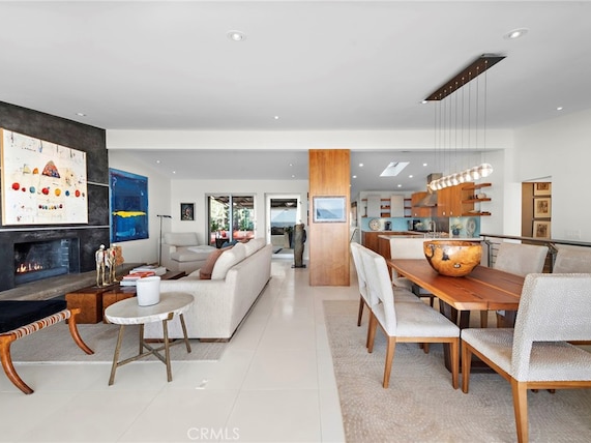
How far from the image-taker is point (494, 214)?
4850 mm

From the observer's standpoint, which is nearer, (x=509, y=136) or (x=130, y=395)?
(x=130, y=395)

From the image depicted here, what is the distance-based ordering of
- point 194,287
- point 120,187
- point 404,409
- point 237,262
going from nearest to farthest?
point 404,409 → point 194,287 → point 237,262 → point 120,187

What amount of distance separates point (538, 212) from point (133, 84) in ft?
23.1

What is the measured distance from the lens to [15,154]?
368cm

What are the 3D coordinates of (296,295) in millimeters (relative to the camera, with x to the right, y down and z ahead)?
(28, 1138, 4284)

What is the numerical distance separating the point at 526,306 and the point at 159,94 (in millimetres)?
3883

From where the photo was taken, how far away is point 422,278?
86.4 inches

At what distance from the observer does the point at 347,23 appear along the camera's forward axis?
2.02 meters

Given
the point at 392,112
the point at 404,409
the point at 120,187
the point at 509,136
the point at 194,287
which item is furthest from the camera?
the point at 120,187

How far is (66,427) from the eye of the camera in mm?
1647

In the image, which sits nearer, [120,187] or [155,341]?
[155,341]

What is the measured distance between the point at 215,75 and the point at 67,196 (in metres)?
3.17

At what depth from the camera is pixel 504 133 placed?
15.0ft

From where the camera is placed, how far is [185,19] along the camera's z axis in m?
2.02

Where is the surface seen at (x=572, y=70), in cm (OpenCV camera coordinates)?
(270, -146, 259)

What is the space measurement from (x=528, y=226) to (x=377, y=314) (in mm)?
5050

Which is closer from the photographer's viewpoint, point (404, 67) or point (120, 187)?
point (404, 67)

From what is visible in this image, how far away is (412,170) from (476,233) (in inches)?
96.3

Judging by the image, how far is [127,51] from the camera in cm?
245

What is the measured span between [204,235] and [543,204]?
26.0 feet

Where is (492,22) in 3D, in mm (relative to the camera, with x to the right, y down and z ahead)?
(1431, -1445, 1959)

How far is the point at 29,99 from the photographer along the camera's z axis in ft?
11.7
